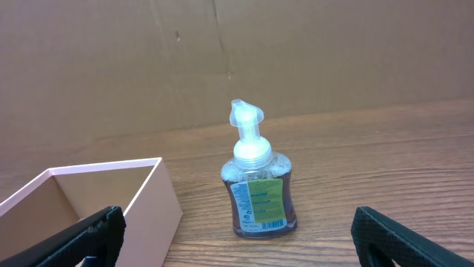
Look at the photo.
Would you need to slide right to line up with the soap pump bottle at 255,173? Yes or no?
yes

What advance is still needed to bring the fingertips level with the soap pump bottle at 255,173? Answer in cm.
approximately 14.7 cm

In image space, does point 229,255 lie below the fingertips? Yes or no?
yes

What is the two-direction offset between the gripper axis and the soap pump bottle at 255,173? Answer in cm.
2.2 cm right, then 7.8 cm down

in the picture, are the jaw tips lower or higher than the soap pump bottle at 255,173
lower

